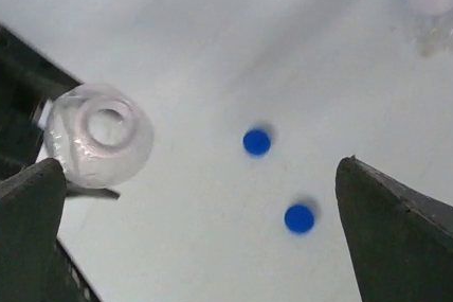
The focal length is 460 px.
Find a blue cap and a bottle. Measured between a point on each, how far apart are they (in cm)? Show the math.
Blue cap: at (301, 215), depth ≈ 46.9 cm
Bottle: at (98, 130), depth ≈ 24.3 cm
Gap in the image plane ≈ 18.4 cm
Depth gap = 46.9 - 24.3 = 22.6 cm
Distance = √(gap in the image plane² + depth gap²) = √(18.4² + 22.6²) = 29.1 cm
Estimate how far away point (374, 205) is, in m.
0.114
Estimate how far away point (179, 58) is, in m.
0.599
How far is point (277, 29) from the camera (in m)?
0.579
